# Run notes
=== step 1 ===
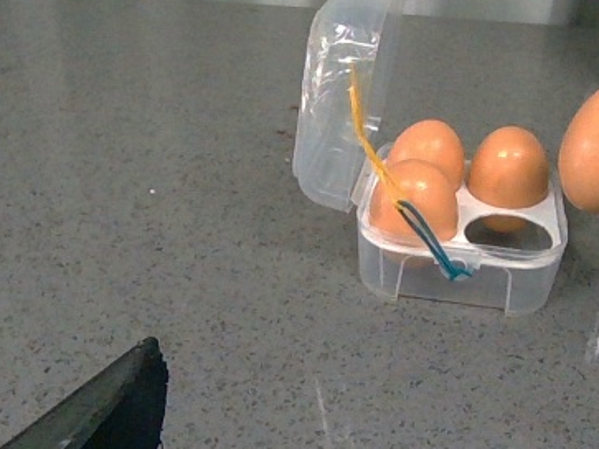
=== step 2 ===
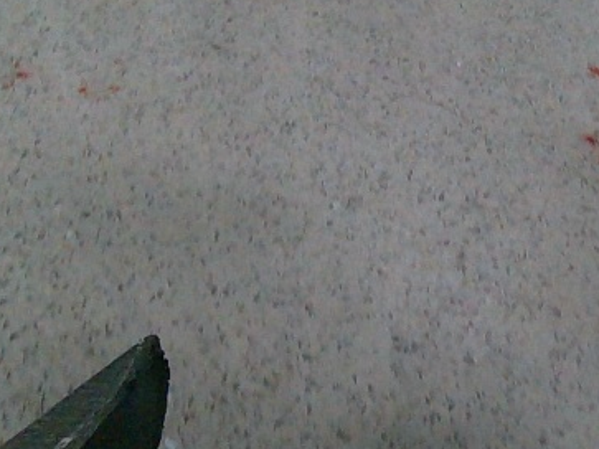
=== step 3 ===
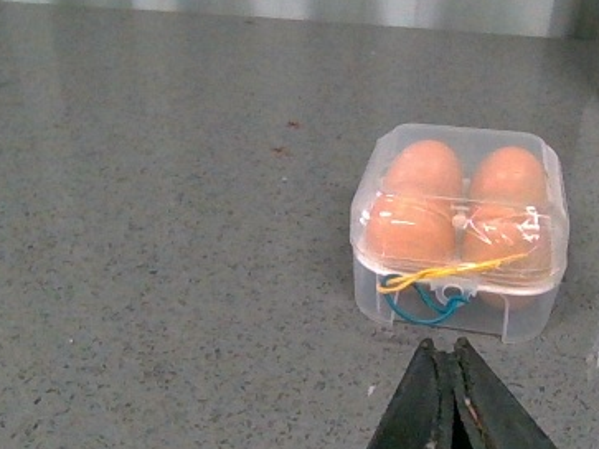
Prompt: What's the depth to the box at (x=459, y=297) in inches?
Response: 11.1 inches.

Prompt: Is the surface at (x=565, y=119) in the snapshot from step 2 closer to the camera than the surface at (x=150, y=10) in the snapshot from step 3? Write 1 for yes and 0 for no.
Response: 1

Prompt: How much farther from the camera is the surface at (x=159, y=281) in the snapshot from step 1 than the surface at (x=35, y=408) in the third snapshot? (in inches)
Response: 2.3 inches.

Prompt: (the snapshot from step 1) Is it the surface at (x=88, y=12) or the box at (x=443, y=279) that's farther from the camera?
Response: The surface at (x=88, y=12).

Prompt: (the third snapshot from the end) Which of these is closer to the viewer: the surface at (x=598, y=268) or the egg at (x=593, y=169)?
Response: The egg at (x=593, y=169).

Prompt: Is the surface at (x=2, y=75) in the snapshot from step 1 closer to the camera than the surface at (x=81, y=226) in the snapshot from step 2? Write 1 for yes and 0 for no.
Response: 0

